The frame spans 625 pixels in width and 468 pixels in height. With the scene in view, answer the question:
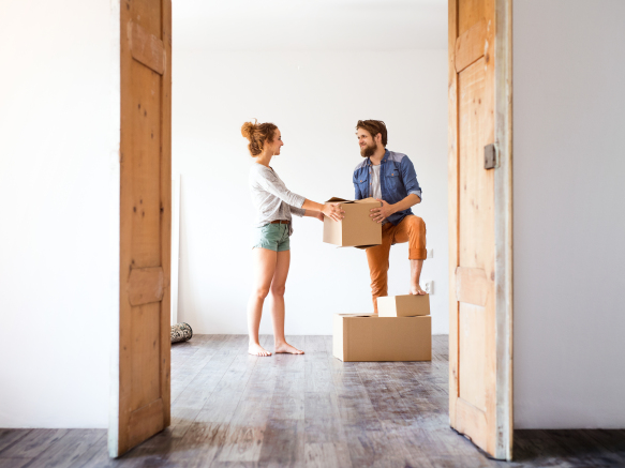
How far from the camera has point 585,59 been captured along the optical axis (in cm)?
207

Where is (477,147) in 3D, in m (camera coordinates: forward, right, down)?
(1.92, 0.60, -0.31)

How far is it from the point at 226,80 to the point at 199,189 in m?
1.02

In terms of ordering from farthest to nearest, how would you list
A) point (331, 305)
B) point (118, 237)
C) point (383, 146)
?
point (331, 305) → point (383, 146) → point (118, 237)

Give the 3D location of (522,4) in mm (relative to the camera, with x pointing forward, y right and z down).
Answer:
(2052, 815, -890)

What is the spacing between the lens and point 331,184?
4.80 m

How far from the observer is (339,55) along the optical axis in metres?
4.82

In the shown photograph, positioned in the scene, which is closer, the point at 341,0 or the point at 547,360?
the point at 547,360

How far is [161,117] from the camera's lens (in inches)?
83.4

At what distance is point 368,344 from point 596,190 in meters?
1.87

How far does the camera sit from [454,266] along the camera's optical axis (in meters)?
2.06

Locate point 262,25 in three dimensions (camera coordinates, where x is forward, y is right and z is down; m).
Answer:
(4.30, -0.41, -1.70)

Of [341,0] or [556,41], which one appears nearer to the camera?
[556,41]

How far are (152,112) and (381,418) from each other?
5.15 feet

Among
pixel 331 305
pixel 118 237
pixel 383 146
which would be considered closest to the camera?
pixel 118 237

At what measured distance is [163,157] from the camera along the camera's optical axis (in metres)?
2.13

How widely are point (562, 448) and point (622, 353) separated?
475 mm

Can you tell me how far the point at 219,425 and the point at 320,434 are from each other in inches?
16.7

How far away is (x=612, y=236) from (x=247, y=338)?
3.11 m

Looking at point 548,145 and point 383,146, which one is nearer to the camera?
point 548,145

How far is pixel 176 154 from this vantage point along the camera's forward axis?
4835 millimetres

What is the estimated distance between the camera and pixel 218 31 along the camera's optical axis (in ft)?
14.5

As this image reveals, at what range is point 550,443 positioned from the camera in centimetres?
192
